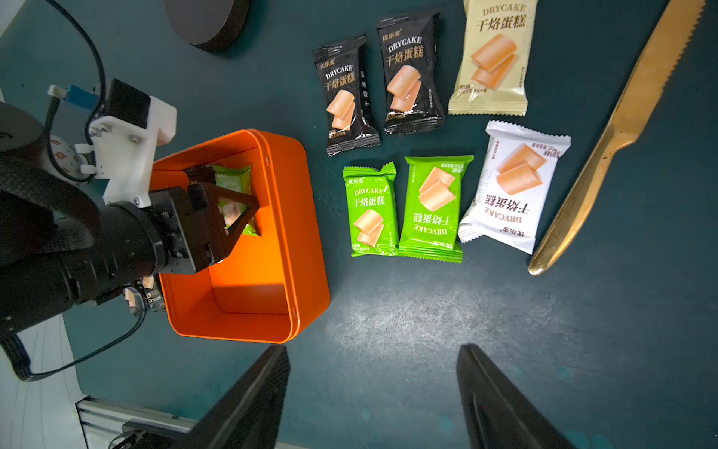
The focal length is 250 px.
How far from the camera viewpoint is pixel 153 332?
0.420m

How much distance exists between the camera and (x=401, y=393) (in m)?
0.256

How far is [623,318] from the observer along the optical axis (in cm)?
18.0

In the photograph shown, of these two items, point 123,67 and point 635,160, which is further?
point 123,67

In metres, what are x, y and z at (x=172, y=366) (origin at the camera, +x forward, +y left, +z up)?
(0.409, 0.309, -0.220)

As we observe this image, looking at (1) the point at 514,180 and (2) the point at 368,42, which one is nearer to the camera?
(1) the point at 514,180

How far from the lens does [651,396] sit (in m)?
0.179

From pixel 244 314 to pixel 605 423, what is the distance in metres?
0.363

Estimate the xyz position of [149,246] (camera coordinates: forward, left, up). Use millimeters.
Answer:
(191, 162, -18)

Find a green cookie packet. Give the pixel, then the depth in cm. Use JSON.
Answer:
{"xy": [233, 180], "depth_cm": 28.6}

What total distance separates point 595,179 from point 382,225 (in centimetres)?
15.6

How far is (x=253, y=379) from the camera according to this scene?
74 millimetres

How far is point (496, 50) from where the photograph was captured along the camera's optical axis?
18.0 cm

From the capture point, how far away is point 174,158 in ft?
0.883

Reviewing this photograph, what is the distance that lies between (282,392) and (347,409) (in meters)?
0.239

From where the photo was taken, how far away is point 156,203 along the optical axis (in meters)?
0.199

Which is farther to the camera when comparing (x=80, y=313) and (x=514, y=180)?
(x=80, y=313)

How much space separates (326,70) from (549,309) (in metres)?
0.266
